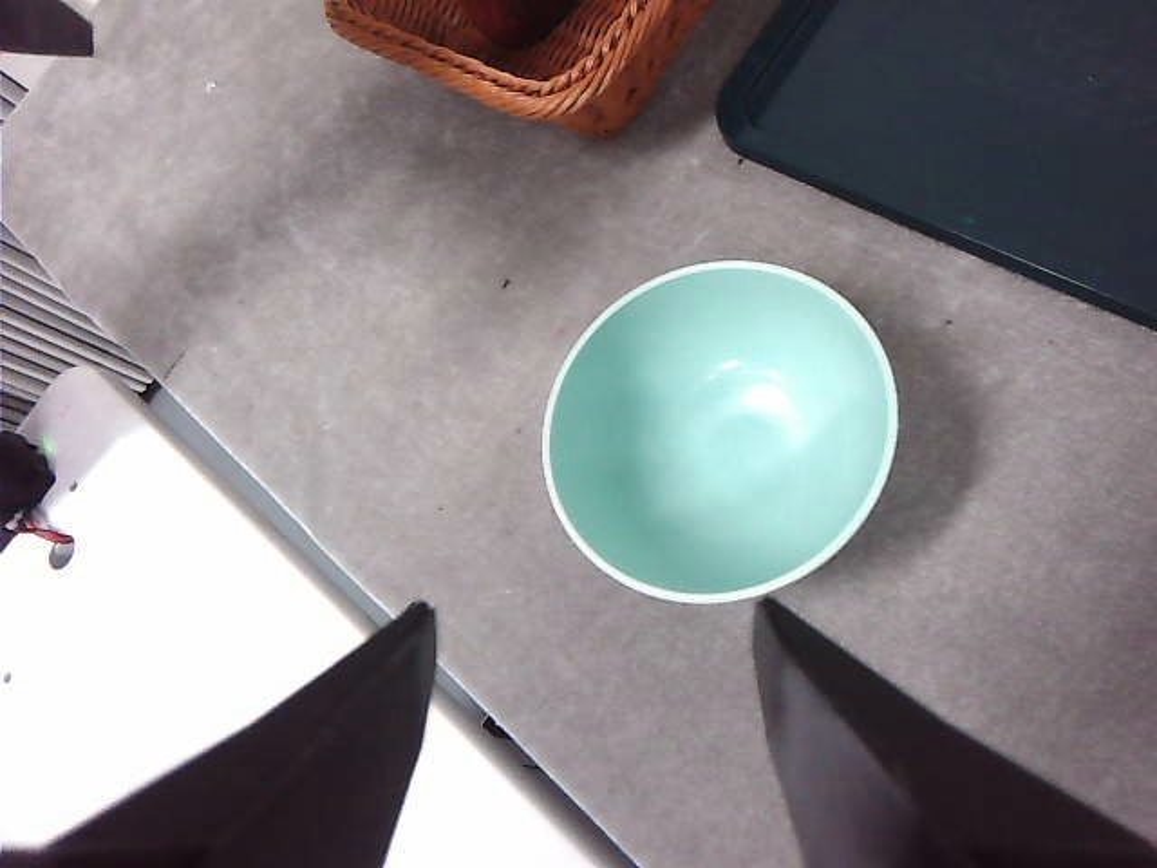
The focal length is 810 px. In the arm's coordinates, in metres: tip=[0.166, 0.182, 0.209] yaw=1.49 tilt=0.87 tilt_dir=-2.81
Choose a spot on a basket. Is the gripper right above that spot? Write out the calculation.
Basket: pixel (584, 80)
Going straight down, the gripper lands at: (824, 717)
Gap right in the picture ≈ -0.059 m
Gap up in the picture ≈ 0.242 m
Picture right, in the arm's axes = (cos(yaw), sin(yaw)) = (cos(1.49), sin(1.49)) = (0.081, 0.997)
Picture up, in the arm's axes = (-sin(yaw), cos(yaw)) = (-0.997, 0.081)
Move = gap right · picture right + gap up · picture up = -0.059 · (0.081, 0.997) + 0.242 · (-0.997, 0.081) = (-0.246, -0.039) m
Goal = tip + move = (0.166, 0.182) + (-0.246, -0.039) = (-0.080, 0.143) m
Distance to move = √((-0.246)² + (-0.039)²) = 0.249 m
Lined up (within 0.02 m)? 0.249 ≥ 0.02, so no
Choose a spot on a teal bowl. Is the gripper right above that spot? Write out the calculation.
Teal bowl: pixel (720, 425)
Going straight down, the gripper lands at: (824, 717)
Gap right in the picture ≈ -0.028 m
Gap up in the picture ≈ 0.110 m
Picture right, in the arm's axes = (cos(yaw), sin(yaw)) = (cos(1.49), sin(1.49)) = (0.081, 0.997)
Picture up, in the arm's axes = (-sin(yaw), cos(yaw)) = (-0.997, 0.081)
Move = gap right · picture right + gap up · picture up = -0.028 · (0.081, 0.997) + 0.110 · (-0.997, 0.081) = (-0.112, -0.019) m
Goal = tip + move = (0.166, 0.182) + (-0.112, -0.019) = (0.054, 0.163) m
Distance to move = √((-0.112)² + (-0.019)²) = 0.114 m
Lined up (within 0.02 m)? 0.114 ≥ 0.02, so no
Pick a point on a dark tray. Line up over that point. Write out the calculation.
Dark tray: pixel (989, 125)
Going straight down, the gripper lands at: (824, 717)
Gap right in the picture ≈ 0.088 m
Gap up in the picture ≈ 0.217 m
Picture right, in the arm's axes = (cos(yaw), sin(yaw)) = (cos(1.49), sin(1.49)) = (0.081, 0.997)
Picture up, in the arm's axes = (-sin(yaw), cos(yaw)) = (-0.997, 0.081)
Move = gap right · picture right + gap up · picture up = 0.088 · (0.081, 0.997) + 0.217 · (-0.997, 0.081) = (-0.209, 0.105) m
Goal = tip + move = (0.166, 0.182) + (-0.209, 0.105) = (-0.043, 0.287) m
Distance to move = √((-0.209)² + 0.105²) = 0.234 m
Lined up before moving (within 0.02 m)? 0.234 ≥ 0.02, so no
